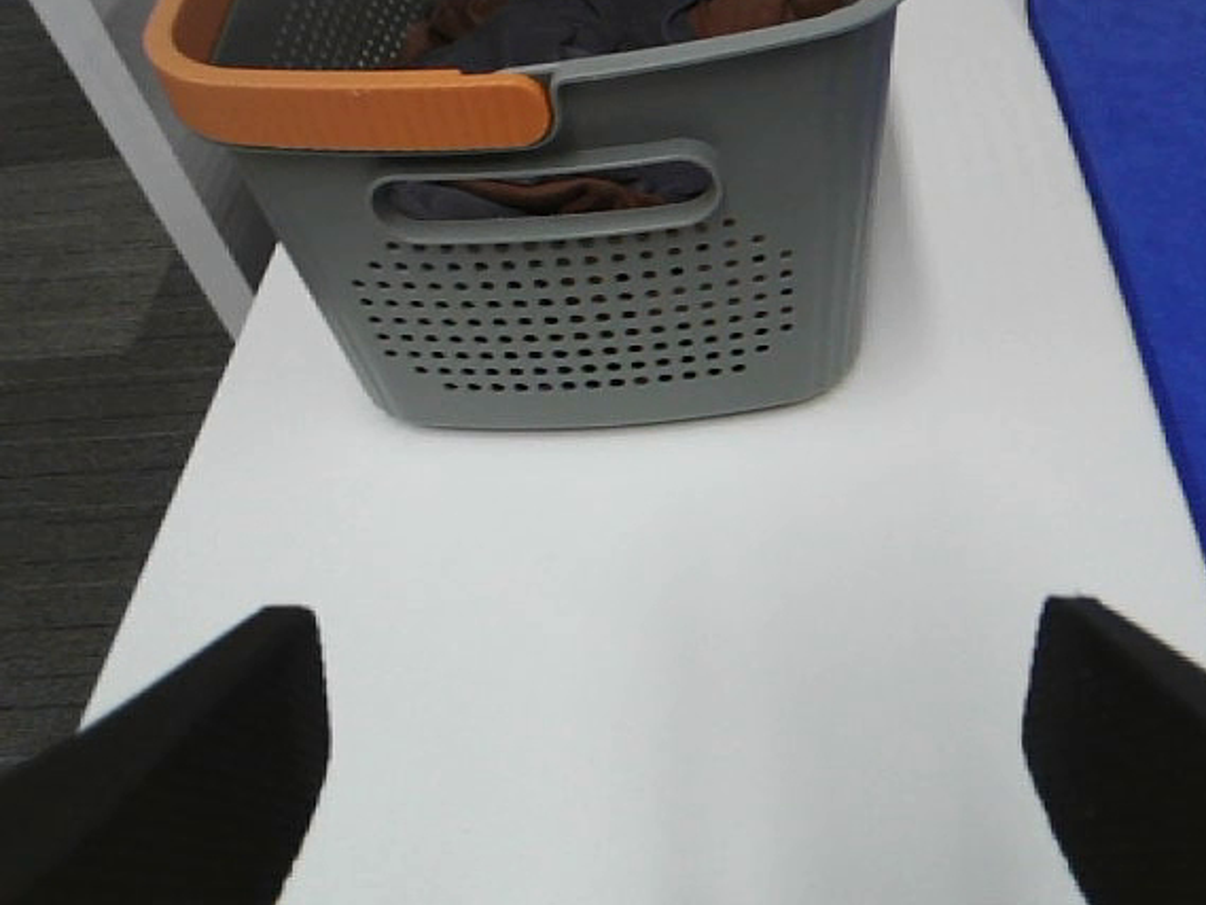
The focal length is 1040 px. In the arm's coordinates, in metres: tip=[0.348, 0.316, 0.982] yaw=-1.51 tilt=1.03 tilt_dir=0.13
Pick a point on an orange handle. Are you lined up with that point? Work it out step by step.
Orange handle: pixel (342, 98)
Going straight down, the gripper lands: below the picture
Offset right in the picture ~ -0.108 m
Offset up in the picture ~ 0.220 m
Picture right, in the arm's axes = (cos(yaw), sin(yaw)) = (cos(-1.51), sin(-1.51)) = (0.061, -0.998)
Picture up, in the arm's axes = (-sin(yaw), cos(yaw)) = (0.998, 0.061)
Move = offset right * picture right + offset up * picture up = -0.108 * (0.061, -0.998) + 0.220 * (0.998, 0.061) = (0.213, 0.121) m
New position = tip + move = (0.348, 0.316) + (0.213, 0.121) = (0.561, 0.437) m
Distance to move = sqrt(0.213**2 + 0.121**2) = 0.245 m
Lined up (within 0.02 m)? 0.245 >= 0.02, so no
